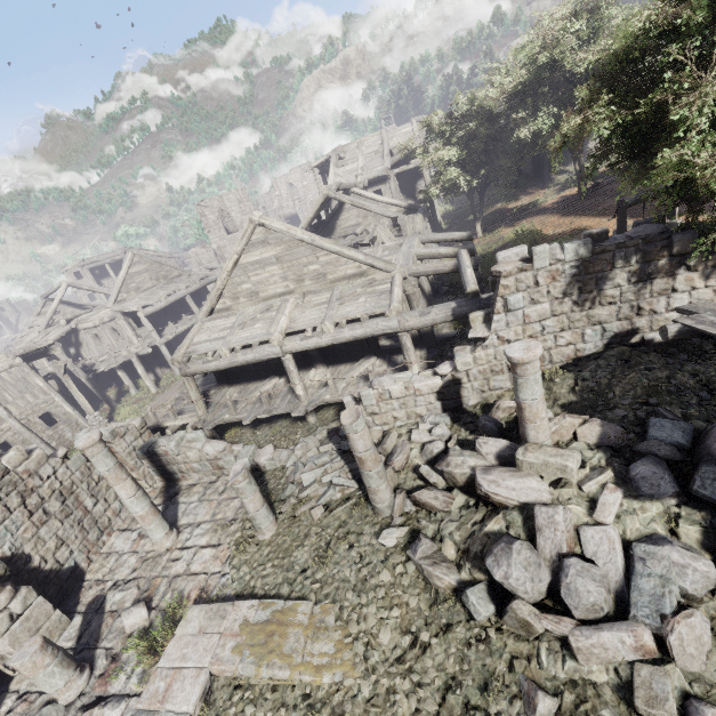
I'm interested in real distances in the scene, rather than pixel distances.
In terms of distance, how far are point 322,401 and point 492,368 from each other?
19.9ft

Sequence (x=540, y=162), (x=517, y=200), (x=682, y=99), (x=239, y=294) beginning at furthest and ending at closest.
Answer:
(x=540, y=162)
(x=517, y=200)
(x=239, y=294)
(x=682, y=99)

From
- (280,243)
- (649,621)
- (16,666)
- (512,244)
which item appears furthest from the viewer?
(512,244)

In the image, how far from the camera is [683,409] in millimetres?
6987

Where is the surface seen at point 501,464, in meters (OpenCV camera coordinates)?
(3.00, 2.21, 7.62)

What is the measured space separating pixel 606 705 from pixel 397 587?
11.1 ft

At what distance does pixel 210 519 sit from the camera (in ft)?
36.5

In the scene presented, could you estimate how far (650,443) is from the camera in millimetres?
6407

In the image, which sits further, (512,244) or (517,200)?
(517,200)

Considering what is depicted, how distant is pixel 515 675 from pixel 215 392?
1456 cm

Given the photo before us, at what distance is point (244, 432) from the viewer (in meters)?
15.9

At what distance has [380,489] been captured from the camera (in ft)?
26.5

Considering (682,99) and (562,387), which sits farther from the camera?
(562,387)

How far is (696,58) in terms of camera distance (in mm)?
7853

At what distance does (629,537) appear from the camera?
5.57 metres

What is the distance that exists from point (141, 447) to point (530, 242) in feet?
59.9

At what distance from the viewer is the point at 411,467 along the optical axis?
908 cm

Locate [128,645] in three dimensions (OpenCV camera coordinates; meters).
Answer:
(-5.21, 6.52, 8.24)

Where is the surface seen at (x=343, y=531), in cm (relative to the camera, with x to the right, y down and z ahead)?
(-35, 412, 866)

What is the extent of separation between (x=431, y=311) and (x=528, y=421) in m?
5.13

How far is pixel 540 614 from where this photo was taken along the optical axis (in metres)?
5.23

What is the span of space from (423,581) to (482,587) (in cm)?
120

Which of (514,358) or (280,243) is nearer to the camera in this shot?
(514,358)
